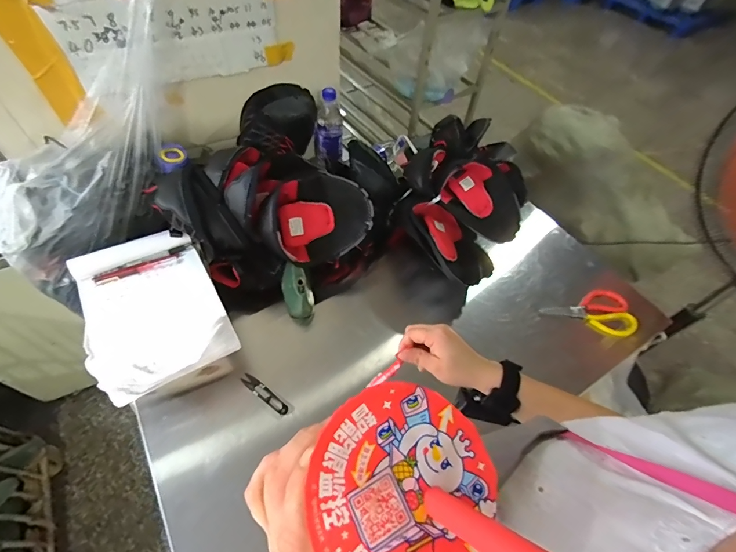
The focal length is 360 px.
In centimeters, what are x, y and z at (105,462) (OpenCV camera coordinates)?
(-87.9, 62.5, 121.3)

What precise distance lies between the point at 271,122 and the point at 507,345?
0.660 meters

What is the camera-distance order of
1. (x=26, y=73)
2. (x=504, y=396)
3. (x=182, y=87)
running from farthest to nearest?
(x=182, y=87) > (x=26, y=73) > (x=504, y=396)

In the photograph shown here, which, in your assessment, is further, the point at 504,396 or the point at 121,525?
the point at 121,525

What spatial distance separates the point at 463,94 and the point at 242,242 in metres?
1.052

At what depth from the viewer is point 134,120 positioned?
0.608m

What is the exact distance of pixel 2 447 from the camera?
37.41 inches

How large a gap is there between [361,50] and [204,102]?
0.825m

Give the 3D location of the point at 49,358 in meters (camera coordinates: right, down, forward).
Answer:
(-0.987, 0.254, 1.121)

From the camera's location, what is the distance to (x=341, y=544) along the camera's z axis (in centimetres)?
14.7

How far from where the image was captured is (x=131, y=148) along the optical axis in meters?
0.627

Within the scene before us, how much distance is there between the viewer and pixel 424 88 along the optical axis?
109.9 centimetres

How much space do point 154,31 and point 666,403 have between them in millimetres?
1871

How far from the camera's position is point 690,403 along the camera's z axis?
1.346 meters

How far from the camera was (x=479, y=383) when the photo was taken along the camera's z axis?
44.0cm

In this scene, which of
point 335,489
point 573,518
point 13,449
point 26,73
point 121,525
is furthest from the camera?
point 121,525

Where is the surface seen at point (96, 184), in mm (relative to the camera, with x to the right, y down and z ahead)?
(-445, -151, 593)

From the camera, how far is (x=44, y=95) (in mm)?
590

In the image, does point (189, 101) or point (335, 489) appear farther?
point (189, 101)

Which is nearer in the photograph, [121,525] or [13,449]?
[13,449]

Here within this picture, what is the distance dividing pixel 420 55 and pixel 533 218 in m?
0.577

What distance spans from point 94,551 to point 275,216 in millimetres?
1221

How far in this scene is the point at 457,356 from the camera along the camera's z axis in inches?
17.39
